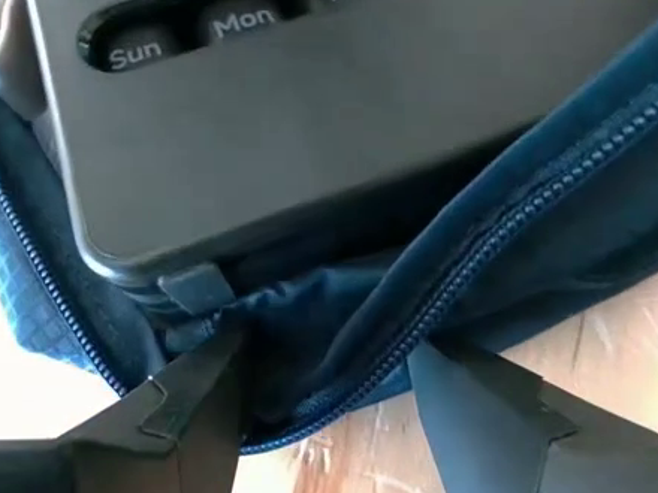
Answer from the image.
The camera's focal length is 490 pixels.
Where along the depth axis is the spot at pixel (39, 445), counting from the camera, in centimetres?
It's roughly 3.2 centimetres from the lens.
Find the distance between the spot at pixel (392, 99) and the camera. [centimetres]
Depth: 9.1 centimetres.
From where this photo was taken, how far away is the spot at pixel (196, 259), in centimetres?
Approximately 8.4 centimetres.
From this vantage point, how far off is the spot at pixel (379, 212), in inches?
I'd estimate 3.6 inches.
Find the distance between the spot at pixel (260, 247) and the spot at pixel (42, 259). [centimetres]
6.4 centimetres
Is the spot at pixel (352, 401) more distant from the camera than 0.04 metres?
yep
